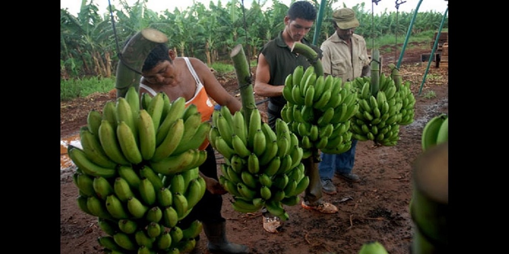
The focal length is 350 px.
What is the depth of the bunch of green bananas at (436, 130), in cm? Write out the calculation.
Endpoints: (447, 115), (422, 150)
Real size ≈ 7.2 cm
Size in the image = √((447 − 422)² + (150 − 115)²) = 43 px
Distance from the camera = focal length × real size / size in the image = 350 × 7.2 / 43 = 58.6 cm
